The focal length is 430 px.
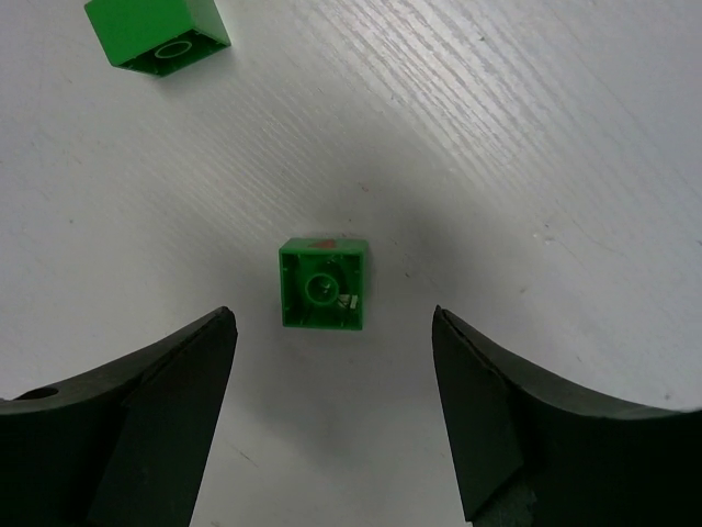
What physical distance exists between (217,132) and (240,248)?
49 millimetres

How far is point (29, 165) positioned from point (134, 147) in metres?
0.051

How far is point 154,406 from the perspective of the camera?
0.088m

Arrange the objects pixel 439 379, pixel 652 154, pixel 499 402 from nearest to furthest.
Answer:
pixel 499 402
pixel 439 379
pixel 652 154

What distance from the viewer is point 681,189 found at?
161 mm

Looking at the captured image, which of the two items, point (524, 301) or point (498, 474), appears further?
point (524, 301)

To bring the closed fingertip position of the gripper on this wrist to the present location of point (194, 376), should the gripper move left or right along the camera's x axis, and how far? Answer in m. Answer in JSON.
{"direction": "left", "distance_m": 0.034}

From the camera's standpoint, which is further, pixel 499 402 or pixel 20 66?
pixel 20 66

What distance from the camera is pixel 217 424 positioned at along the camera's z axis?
21.8cm

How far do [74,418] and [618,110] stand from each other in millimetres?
185

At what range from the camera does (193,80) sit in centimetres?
16.8

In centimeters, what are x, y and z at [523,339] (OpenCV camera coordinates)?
(7.5, 3.0, 18.6)

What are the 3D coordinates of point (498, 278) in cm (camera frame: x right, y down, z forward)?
(6.1, 0.3, 17.9)

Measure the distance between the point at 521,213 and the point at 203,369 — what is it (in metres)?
0.130

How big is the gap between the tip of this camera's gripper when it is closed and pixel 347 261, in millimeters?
25

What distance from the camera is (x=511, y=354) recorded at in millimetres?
103

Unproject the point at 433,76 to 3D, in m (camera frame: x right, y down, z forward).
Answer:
(0.031, -0.072, 0.158)

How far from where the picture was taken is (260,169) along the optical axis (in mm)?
176

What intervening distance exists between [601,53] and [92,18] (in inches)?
6.77

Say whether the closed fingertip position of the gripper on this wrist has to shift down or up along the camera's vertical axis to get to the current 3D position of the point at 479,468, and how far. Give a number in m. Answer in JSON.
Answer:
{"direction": "down", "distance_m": 0.027}

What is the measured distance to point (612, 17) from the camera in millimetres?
147

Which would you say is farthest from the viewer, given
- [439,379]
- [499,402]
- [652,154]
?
[652,154]

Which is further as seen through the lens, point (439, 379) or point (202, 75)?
point (202, 75)

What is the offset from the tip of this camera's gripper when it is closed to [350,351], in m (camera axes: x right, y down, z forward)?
(0.006, 0.021, 0.048)

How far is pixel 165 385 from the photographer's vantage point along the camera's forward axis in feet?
0.307

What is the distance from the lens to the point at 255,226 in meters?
0.184

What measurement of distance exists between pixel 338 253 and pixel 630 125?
4.61 inches
